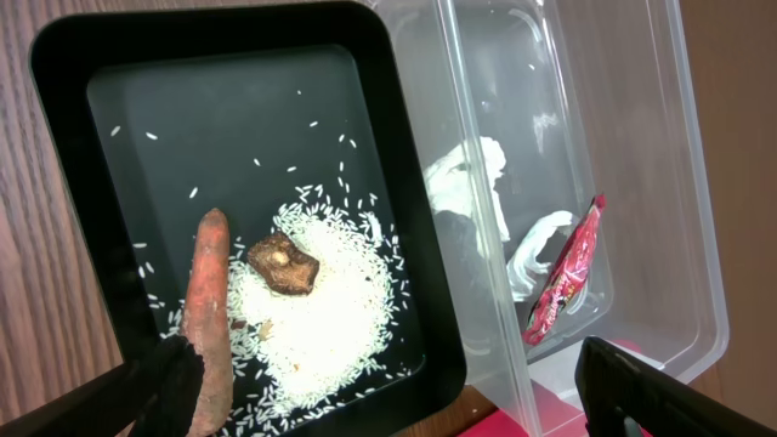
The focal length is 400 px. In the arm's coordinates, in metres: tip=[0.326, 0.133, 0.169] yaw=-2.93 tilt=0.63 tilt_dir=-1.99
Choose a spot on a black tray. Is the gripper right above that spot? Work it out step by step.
Black tray: pixel (73, 73)
Spot straight below the gripper: (285, 283)
Error right in the picture ≈ -0.113 m
Error up in the picture ≈ 0.116 m
Picture right, in the arm's axes = (cos(yaw), sin(yaw)) = (cos(-2.93), sin(-2.93)) = (-0.978, -0.210)
Picture up, in the arm's axes = (-sin(yaw), cos(yaw)) = (0.210, -0.978)
Move = error right × picture right + error up × picture up = -0.113 × (-0.978, -0.210) + 0.116 × (0.210, -0.978) = (0.135, -0.090) m
Goal = tip + move = (0.326, 0.133) + (0.135, -0.090) = (0.461, 0.043) m
Distance to move = √(0.135² + (-0.090)²) = 0.162 m
Lined up (within 0.02 m)? 0.162 ≥ 0.02, so no
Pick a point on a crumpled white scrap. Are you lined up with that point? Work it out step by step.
Crumpled white scrap: pixel (453, 185)
Spot straight below the gripper: (285, 283)
Error right in the picture ≈ 0.115 m
Error up in the picture ≈ 0.066 m
Picture right, in the arm's axes = (cos(yaw), sin(yaw)) = (cos(-2.93), sin(-2.93)) = (-0.978, -0.210)
Picture up, in the arm's axes = (-sin(yaw), cos(yaw)) = (0.210, -0.978)
Move = error right × picture right + error up × picture up = 0.115 × (-0.978, -0.210) + 0.066 × (0.210, -0.978) = (-0.099, -0.089) m
Goal = tip + move = (0.326, 0.133) + (-0.099, -0.089) = (0.227, 0.044) m
Distance to move = √((-0.099)² + (-0.089)²) = 0.133 m
Lined up (within 0.02 m)? 0.133 ≥ 0.02, so no
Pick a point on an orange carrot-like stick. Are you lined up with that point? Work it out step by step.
Orange carrot-like stick: pixel (206, 304)
Spot straight below the gripper: (285, 283)
Error right in the picture ≈ -0.044 m
Error up in the picture ≈ -0.008 m
Picture right, in the arm's axes = (cos(yaw), sin(yaw)) = (cos(-2.93), sin(-2.93)) = (-0.978, -0.210)
Picture up, in the arm's axes = (-sin(yaw), cos(yaw)) = (0.210, -0.978)
Move = error right × picture right + error up × picture up = -0.044 × (-0.978, -0.210) + (-0.008) × (0.210, -0.978) = (0.041, 0.017) m
Goal = tip + move = (0.326, 0.133) + (0.041, 0.017) = (0.367, 0.150) m
Distance to move = √(0.041² + 0.017²) = 0.044 m
Lined up (within 0.02 m)? 0.044 ≥ 0.02, so no
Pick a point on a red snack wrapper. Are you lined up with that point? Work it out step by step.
Red snack wrapper: pixel (565, 273)
Spot straight below the gripper: (285, 283)
Error right in the picture ≈ 0.208 m
Error up in the picture ≈ 0.001 m
Picture right, in the arm's axes = (cos(yaw), sin(yaw)) = (cos(-2.93), sin(-2.93)) = (-0.978, -0.210)
Picture up, in the arm's axes = (-sin(yaw), cos(yaw)) = (0.210, -0.978)
Move = error right × picture right + error up × picture up = 0.208 × (-0.978, -0.210) + 0.001 × (0.210, -0.978) = (-0.203, -0.045) m
Goal = tip + move = (0.326, 0.133) + (-0.203, -0.045) = (0.123, 0.088) m
Distance to move = √((-0.203)² + (-0.045)²) = 0.208 m
Lined up (within 0.02 m)? 0.208 ≥ 0.02, so no
